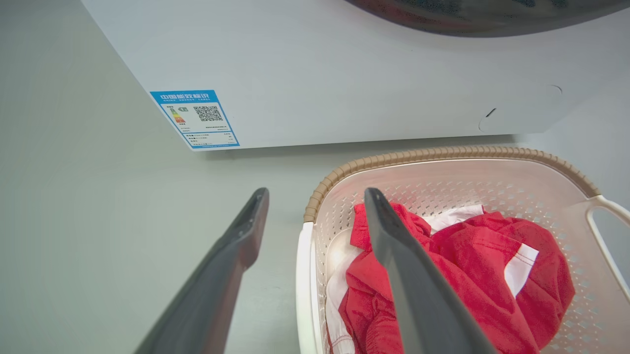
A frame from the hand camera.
(1) Based on this photo, what's the distance between point 539,296 and the basket at 443,154 (centimetres)?
Solution: about 15.7 centimeters
(2) depth of the basket at 443,154
(Unit: centimetres)
Solution: about 23.2 centimeters
(3) In three-dimensional space, how far apart are point 195,165 and point 68,318 (centimetres)?
Solution: about 22.7 centimeters
